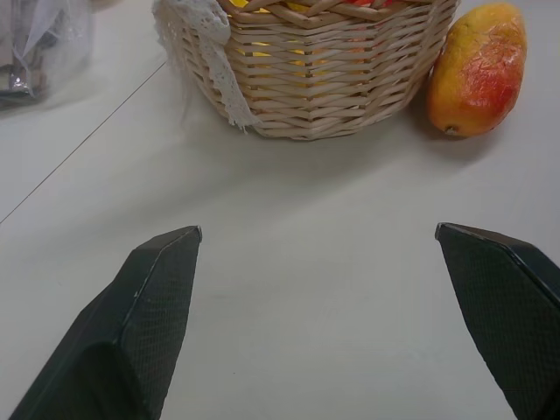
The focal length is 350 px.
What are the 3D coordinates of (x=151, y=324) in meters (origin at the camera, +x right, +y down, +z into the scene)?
(-0.024, 0.022, 0.066)

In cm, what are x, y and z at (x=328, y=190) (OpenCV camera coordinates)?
(3.5, -1.5, 23.8)

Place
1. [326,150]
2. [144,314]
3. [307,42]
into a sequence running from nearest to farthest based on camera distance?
1. [144,314]
2. [307,42]
3. [326,150]

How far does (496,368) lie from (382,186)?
0.170 m

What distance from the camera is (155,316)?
67mm

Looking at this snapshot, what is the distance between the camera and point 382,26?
0.179 m

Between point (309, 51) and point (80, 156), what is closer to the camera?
point (309, 51)

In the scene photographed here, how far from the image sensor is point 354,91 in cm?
20.7

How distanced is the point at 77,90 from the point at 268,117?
215mm

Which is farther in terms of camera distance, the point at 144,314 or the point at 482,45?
the point at 482,45

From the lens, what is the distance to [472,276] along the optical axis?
0.274 feet

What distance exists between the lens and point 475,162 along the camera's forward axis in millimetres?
237

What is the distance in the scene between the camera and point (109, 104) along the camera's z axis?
31.3 centimetres

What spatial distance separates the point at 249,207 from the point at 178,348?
0.528 feet

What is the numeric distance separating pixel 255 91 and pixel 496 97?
148mm

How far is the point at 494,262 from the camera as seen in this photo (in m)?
0.075

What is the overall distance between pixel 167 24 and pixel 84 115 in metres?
0.138

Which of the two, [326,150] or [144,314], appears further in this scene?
[326,150]

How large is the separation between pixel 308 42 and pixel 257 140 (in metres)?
0.093

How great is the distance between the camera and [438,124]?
23.3 cm

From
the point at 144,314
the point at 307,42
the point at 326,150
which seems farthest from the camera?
the point at 326,150

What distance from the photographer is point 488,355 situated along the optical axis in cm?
7.7

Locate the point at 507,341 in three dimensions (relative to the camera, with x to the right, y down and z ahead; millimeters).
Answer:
(48, 27, 71)
